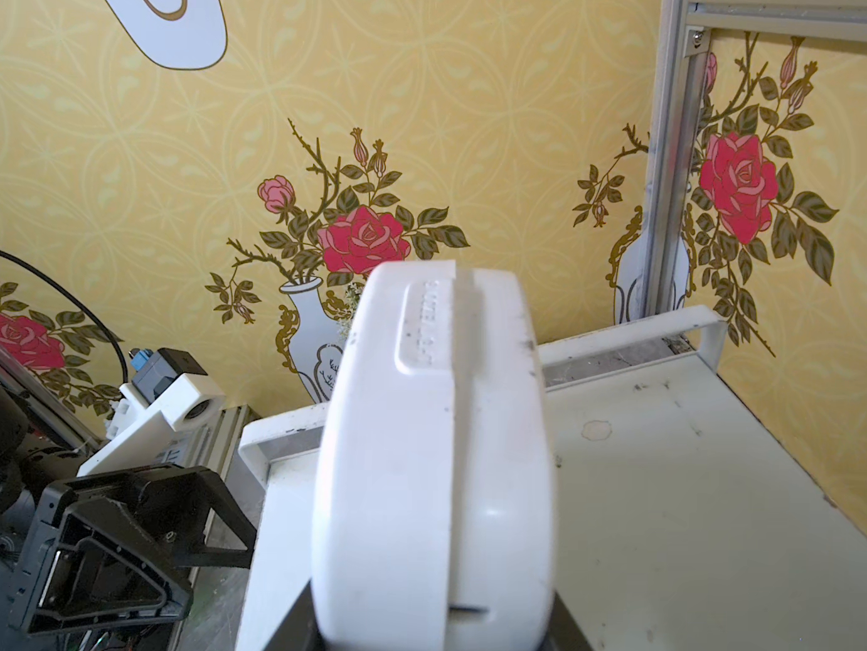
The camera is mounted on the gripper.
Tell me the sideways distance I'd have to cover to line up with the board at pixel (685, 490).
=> Around 0.092 meters to the right.
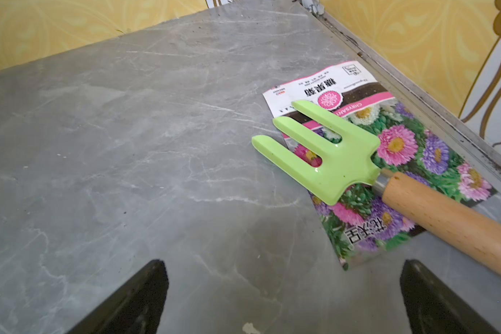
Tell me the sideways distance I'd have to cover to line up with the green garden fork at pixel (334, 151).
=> Around 0.045 meters to the right.
